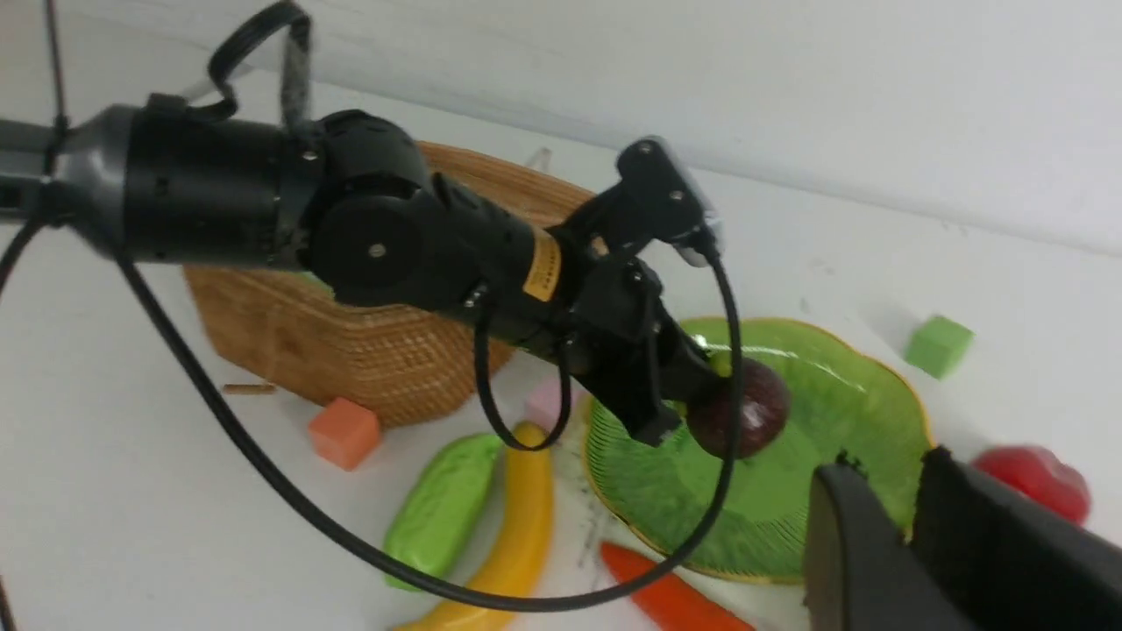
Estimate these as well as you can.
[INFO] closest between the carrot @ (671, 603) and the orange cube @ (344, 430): the carrot
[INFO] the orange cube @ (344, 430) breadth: 5cm
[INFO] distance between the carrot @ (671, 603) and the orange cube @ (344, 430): 26cm
